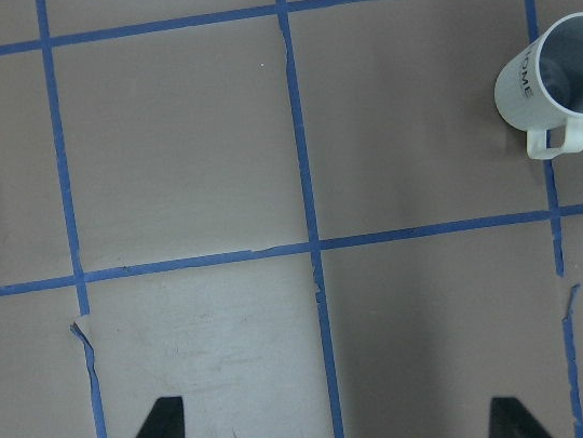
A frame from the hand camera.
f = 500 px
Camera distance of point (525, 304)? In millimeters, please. It's roughly 496 mm from the lens.
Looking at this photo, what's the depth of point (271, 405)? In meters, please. 0.502 m from the camera.
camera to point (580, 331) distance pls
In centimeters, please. Maybe 49.4 cm.
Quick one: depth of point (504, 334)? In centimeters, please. It's 49.6 cm away.
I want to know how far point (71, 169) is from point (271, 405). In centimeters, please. Straight line: 31.1 cm.
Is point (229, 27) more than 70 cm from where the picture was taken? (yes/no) No.
